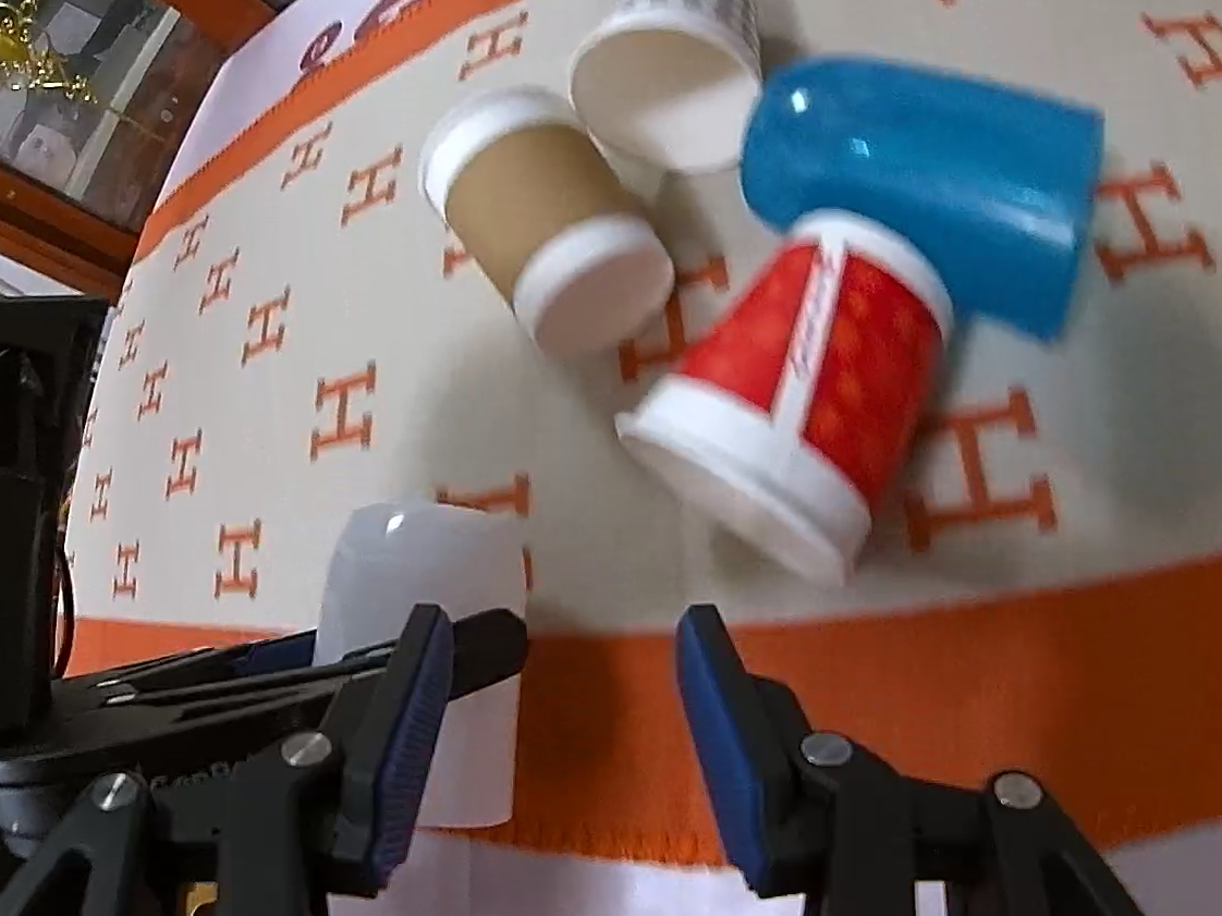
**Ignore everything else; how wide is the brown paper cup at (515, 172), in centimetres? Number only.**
5.5

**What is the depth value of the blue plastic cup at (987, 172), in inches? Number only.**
5.2

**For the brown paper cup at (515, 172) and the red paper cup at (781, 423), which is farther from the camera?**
brown paper cup

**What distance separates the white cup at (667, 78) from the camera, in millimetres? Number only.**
219

